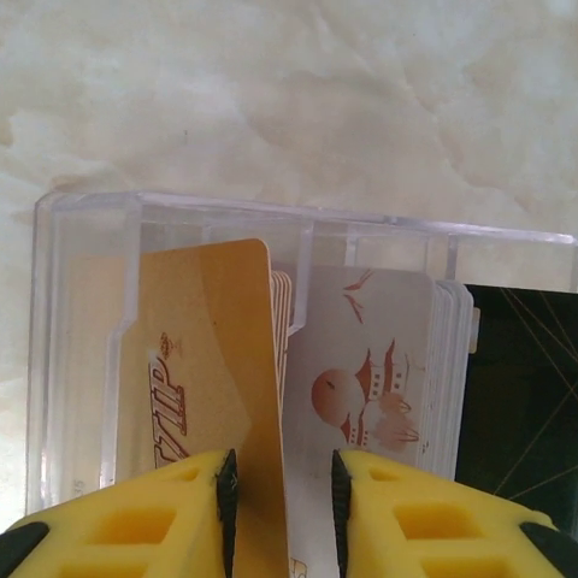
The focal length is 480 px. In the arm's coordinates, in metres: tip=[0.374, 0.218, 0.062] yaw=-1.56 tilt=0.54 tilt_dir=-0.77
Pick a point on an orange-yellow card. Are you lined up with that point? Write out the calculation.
Orange-yellow card: at (199, 384)
Where the gripper would land: (286, 473)
Gap right in the image: about -0.016 m
Gap up in the image: about 0.017 m
Image right, in the arm's axes = (cos(yaw), sin(yaw)) = (cos(-1.56), sin(-1.56)) = (0.011, -1.000)
Image up, in the arm's axes = (-sin(yaw), cos(yaw)) = (1.000, 0.011)
Move = gap right * image right + gap up * image up = -0.016 * (0.011, -1.000) + 0.017 * (1.000, 0.011) = (0.017, 0.016) m
New position = tip + move = (0.374, 0.218) + (0.017, 0.016) = (0.391, 0.234) m
Distance to move = sqrt(0.017^2 + 0.016^2) = 0.023 m
Lined up (within 0.02 m)? 0.023 >= 0.02, so no
